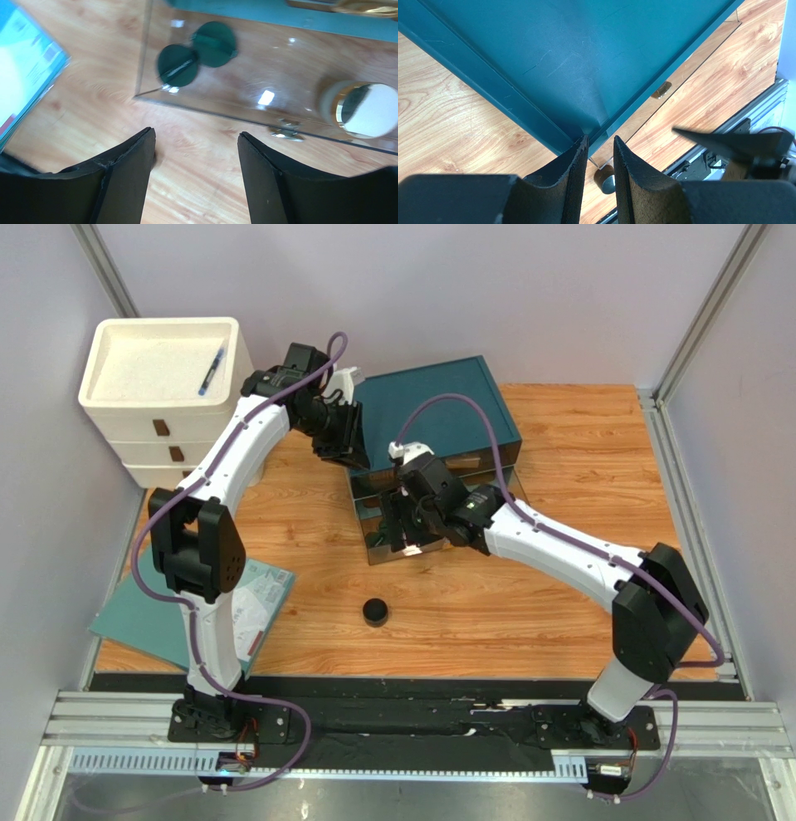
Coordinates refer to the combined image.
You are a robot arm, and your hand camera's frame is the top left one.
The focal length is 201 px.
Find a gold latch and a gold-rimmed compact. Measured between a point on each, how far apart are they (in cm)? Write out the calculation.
Gold latch: at (285, 133), depth ≈ 22.9 cm
Gold-rimmed compact: at (362, 109), depth ≈ 19.4 cm
Gap in the image plane ≈ 6.7 cm
Depth gap = 22.9 − 19.4 = 3.5 cm
Straight-line distance = √(gap in the image plane² + depth gap²) = √(6.7² + 3.5²) = 7.6 cm
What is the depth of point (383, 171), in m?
0.036
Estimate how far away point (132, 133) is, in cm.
29.1
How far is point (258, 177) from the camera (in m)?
0.098
